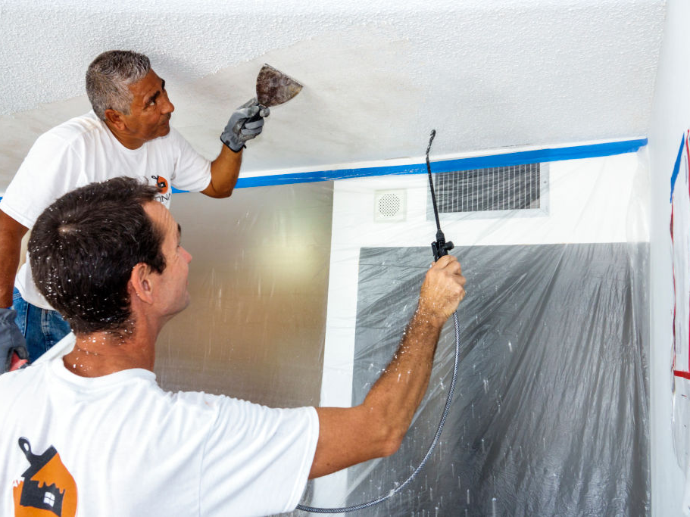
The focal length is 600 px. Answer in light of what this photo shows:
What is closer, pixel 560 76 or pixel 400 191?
pixel 560 76

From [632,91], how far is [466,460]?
1164 mm

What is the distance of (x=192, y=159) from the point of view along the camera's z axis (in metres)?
1.94

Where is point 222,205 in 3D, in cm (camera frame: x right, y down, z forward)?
(-52, -23, 255)

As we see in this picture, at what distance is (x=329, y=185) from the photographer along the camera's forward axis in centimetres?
238

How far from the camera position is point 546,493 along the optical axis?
1.72 metres

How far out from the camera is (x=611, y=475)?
1.68m

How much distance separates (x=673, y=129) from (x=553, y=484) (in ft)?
3.41

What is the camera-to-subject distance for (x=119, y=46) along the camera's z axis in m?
1.64

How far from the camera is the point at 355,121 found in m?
2.01

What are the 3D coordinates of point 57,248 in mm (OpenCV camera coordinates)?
(-485, -17, 1009)

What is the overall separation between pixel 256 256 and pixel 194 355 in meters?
0.47

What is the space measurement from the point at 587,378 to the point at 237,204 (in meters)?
1.50

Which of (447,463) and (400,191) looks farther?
(400,191)

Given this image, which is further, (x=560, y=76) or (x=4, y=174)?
(x=4, y=174)

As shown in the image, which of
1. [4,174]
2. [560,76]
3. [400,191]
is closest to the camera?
[560,76]

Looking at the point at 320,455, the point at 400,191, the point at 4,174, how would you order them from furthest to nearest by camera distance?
the point at 4,174 > the point at 400,191 > the point at 320,455

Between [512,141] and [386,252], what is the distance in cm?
57

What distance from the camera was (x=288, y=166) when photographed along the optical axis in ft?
8.11

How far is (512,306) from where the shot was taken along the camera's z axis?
1905 millimetres

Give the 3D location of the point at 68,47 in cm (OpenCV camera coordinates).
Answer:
(-76, -58, 165)

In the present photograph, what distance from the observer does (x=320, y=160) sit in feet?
7.79

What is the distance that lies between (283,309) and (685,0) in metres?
1.64
